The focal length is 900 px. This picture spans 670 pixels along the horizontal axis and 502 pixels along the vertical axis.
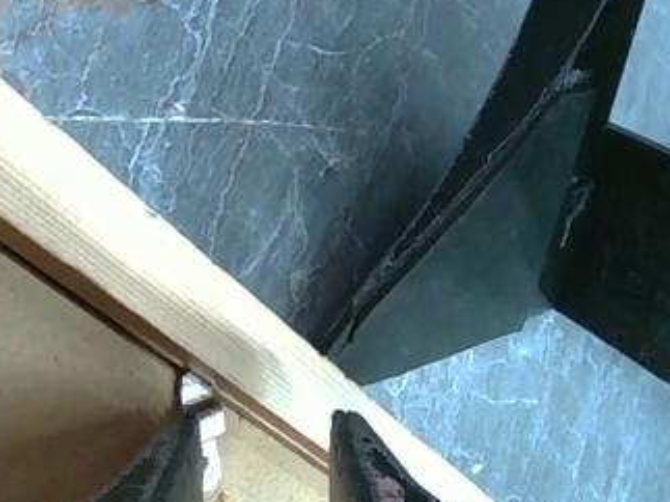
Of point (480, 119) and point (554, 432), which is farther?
point (554, 432)

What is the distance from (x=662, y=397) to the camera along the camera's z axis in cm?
37.4

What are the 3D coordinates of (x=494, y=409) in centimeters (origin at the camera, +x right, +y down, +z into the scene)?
(4.6, 4.6, 26.2)

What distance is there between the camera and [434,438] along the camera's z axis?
238mm

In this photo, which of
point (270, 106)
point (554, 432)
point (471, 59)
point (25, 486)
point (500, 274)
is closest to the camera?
point (25, 486)

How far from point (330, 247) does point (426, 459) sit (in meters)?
0.051

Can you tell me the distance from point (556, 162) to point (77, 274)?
0.385 ft

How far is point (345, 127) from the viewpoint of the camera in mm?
201

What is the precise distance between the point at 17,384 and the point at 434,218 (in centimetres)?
9.7

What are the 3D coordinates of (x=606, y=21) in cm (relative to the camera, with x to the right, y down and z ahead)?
(5.6, -4.8, 19.6)

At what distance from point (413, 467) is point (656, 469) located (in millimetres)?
220

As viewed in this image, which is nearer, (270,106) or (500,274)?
(270,106)

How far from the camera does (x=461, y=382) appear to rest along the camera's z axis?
0.246 m

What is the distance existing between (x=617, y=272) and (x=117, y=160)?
0.124m

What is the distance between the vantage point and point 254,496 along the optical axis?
0.169 metres

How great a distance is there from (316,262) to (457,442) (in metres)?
0.082

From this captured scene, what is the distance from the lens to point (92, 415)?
0.447 feet

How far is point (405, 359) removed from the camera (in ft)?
0.663

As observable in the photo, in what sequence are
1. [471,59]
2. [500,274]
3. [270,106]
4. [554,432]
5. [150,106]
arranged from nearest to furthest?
[150,106], [270,106], [500,274], [471,59], [554,432]

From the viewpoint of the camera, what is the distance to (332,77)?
0.645 feet

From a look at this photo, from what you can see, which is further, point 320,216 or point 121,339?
point 320,216

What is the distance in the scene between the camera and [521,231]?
8.18 inches

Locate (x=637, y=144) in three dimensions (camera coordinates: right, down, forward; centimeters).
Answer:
(6.7, -2.4, 20.8)
